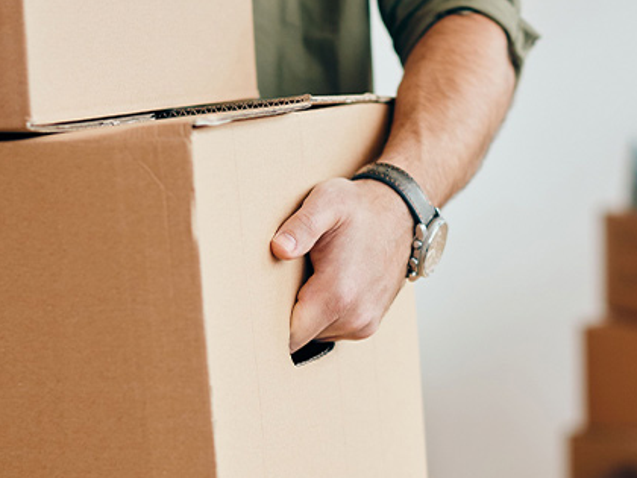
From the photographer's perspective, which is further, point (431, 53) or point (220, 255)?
point (431, 53)

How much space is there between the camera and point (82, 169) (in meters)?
0.64

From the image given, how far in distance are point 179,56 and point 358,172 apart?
0.12 meters

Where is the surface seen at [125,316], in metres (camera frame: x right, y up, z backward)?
(-0.09, -0.04, -0.64)

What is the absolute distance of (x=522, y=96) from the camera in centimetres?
340

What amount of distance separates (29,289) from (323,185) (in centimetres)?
17

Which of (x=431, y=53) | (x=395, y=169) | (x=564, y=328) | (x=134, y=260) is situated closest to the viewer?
(x=134, y=260)

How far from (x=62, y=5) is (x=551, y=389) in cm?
294

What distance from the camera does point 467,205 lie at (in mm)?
3455

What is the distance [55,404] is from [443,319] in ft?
9.41

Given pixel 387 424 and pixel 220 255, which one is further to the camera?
pixel 387 424

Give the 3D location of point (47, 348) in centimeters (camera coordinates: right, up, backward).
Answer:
(-13, -5, -66)

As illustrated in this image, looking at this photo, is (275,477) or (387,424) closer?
(275,477)

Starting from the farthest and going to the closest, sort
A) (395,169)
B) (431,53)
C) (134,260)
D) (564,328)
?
(564,328)
(431,53)
(395,169)
(134,260)

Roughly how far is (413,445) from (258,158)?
10.8 inches

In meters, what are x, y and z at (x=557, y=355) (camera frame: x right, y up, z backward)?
(0.63, -0.31, -3.48)

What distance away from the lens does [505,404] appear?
3.50 meters

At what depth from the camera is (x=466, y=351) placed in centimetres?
349

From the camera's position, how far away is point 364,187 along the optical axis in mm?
779

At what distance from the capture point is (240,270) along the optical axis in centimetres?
66

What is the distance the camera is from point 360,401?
800 mm

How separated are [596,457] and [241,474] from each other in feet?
7.93

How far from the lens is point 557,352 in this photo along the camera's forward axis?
3.48 metres
